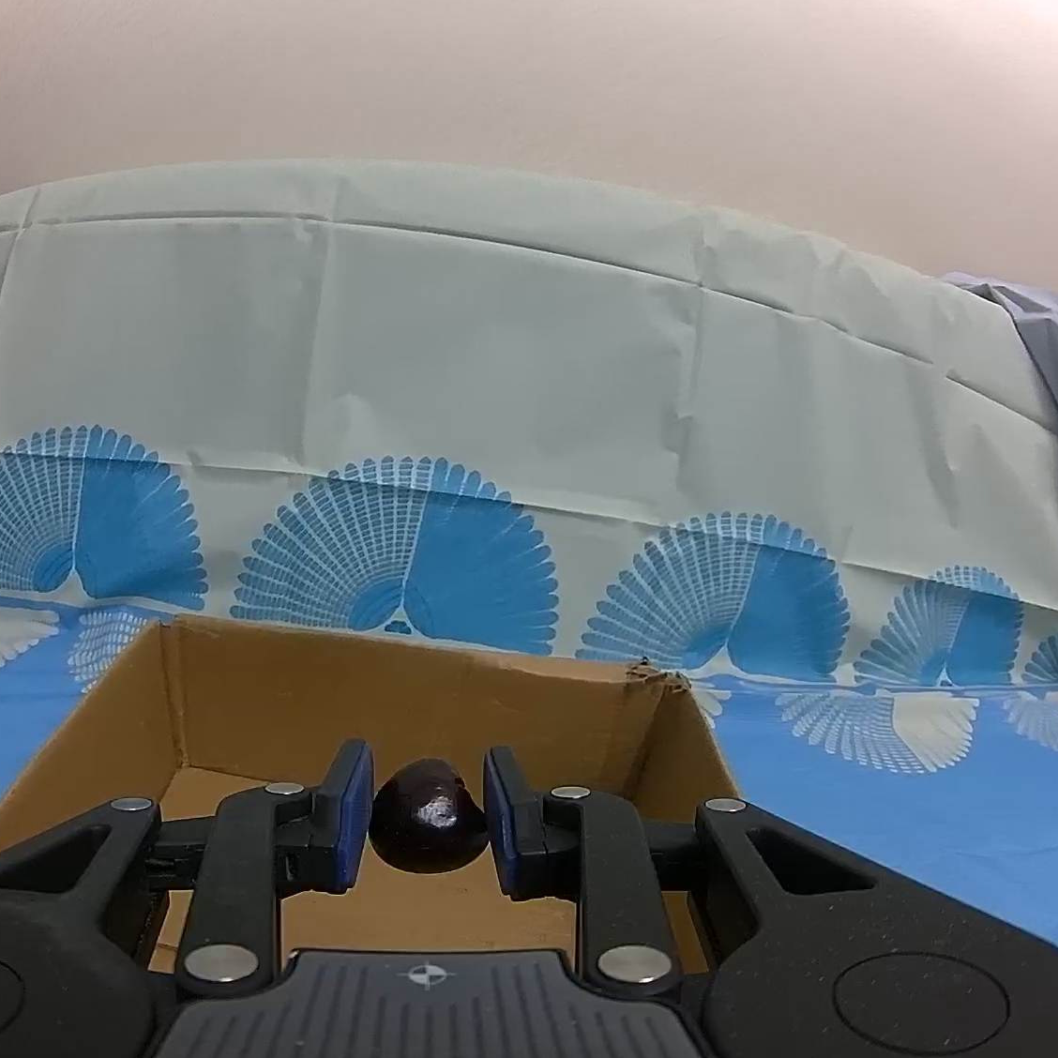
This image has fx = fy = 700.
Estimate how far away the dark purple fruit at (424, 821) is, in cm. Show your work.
True size ≈ 2.1 cm
Endpoints: (376, 852), (469, 794)
Apparent size = √((469 − 376)² + (852 − 794)²) = 110 px
Distance from the camera = focal length × true size ÷ apparent size = 700 × 2.1 ÷ 110 = 13.4 cm
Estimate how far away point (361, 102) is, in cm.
61.1
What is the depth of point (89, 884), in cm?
6.9
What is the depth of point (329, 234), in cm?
53.0
